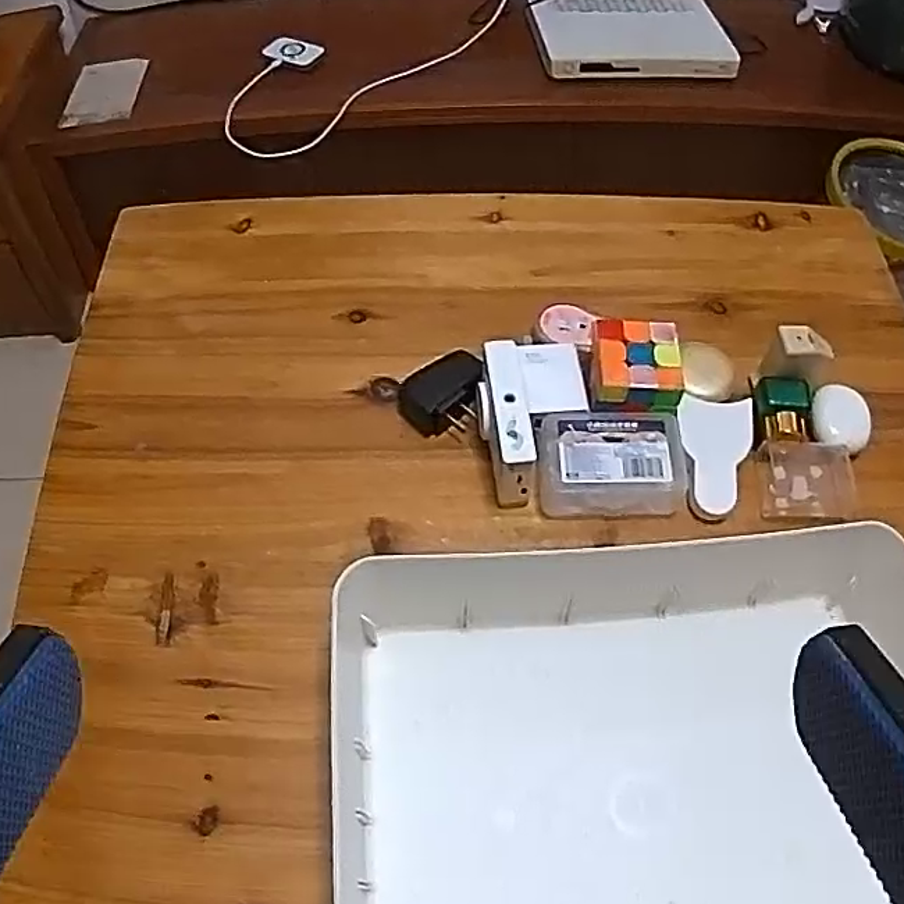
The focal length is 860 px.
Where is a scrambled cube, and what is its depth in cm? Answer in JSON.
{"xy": [632, 353], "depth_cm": 52.2}
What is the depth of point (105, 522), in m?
0.52
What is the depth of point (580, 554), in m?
0.41
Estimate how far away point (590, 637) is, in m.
0.47
